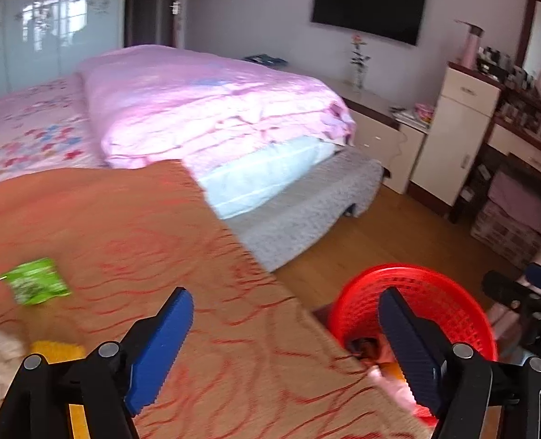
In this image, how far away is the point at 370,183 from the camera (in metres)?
1.18

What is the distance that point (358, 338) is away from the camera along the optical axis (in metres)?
0.36

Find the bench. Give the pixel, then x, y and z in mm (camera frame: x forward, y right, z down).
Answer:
(209, 262), at (254, -54, 38)

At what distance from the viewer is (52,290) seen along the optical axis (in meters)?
0.19

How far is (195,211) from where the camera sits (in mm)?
309

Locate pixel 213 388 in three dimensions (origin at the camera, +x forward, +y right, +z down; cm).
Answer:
(16.6, -3.9, 11.1)

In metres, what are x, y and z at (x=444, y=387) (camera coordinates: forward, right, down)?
(0.058, 0.046, 0.046)

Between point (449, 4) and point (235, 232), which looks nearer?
point (235, 232)

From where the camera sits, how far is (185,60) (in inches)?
46.14

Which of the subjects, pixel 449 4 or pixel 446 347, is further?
pixel 449 4

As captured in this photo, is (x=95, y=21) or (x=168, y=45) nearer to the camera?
(x=95, y=21)

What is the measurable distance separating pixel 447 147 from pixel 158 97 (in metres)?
1.30

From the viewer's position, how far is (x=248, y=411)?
0.16m

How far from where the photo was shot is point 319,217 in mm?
1026

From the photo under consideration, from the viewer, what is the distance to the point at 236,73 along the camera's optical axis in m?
0.96

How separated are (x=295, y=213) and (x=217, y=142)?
0.33 m

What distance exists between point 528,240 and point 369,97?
4.212ft

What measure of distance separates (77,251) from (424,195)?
5.231ft
